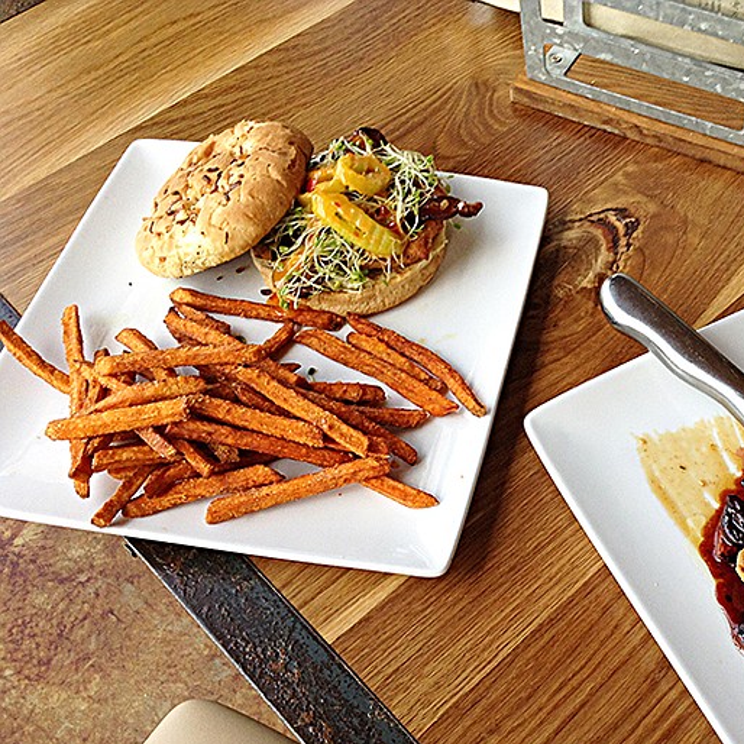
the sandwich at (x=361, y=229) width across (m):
0.105
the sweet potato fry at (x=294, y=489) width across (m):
0.012
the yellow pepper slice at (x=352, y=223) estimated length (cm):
6.8
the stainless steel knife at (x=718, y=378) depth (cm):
91.9
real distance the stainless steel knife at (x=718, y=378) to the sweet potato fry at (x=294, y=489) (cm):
24.7
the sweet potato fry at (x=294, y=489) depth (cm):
90.5
